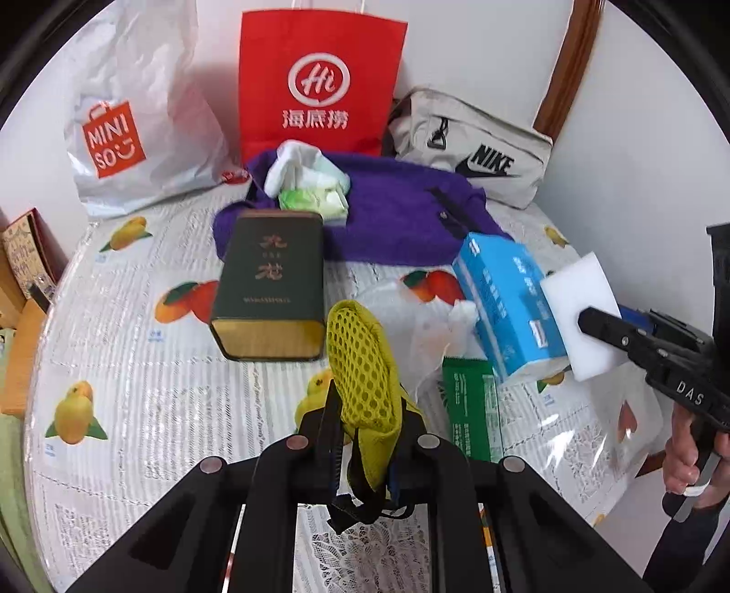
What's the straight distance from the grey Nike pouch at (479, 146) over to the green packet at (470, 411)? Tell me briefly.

Approximately 434 millimeters.

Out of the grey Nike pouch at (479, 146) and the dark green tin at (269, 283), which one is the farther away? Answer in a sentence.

The grey Nike pouch is further.

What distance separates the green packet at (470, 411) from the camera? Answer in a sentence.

I'd estimate 215 millimeters.

